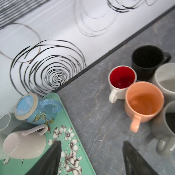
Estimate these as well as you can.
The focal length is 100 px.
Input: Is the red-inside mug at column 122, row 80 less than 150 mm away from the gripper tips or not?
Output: No
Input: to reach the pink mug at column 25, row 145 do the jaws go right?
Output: No
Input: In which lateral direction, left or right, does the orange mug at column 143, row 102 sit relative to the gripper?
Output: Right
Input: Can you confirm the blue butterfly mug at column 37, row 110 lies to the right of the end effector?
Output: No
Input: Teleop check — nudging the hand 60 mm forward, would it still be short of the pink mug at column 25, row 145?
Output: Yes
